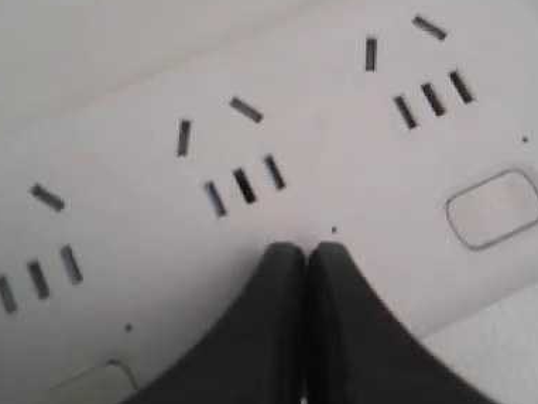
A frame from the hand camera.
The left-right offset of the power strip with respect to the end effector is 0.024 m right.
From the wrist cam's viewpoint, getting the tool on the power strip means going up.
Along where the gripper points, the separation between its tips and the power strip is 0.037 m.
